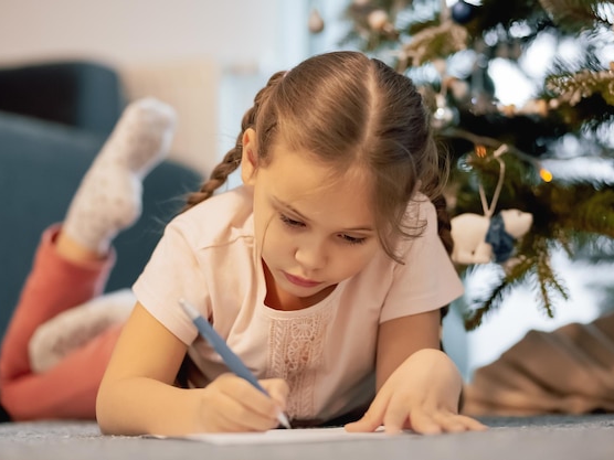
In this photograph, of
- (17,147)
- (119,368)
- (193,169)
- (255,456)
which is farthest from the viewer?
(193,169)

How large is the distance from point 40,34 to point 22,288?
0.94 meters

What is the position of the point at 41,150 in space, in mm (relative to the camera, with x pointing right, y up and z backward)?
(-468, 140, -1636)

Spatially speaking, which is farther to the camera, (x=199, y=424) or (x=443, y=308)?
(x=443, y=308)

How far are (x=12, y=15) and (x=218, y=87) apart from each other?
2.18 feet

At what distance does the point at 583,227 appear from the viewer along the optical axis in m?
0.96

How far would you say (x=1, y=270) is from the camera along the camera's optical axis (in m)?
1.53

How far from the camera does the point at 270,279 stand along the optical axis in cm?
87

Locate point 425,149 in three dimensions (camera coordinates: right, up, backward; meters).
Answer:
(0.10, 0.07, -0.78)

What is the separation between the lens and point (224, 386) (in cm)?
65

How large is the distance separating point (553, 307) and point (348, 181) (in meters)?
0.34

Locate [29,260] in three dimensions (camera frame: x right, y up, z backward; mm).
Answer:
(-479, -53, -1601)

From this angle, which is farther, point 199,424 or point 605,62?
point 605,62

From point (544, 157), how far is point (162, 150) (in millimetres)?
532

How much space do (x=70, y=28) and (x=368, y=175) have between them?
5.66ft

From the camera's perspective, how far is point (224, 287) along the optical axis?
2.79 ft

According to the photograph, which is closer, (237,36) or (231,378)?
(231,378)

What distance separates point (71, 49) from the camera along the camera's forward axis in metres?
2.26

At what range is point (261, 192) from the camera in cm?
77

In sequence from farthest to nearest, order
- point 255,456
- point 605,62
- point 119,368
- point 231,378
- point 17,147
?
point 17,147, point 605,62, point 119,368, point 231,378, point 255,456

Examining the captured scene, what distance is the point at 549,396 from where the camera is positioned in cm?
110

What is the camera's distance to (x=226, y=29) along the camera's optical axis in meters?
2.11

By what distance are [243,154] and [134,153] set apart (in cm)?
51
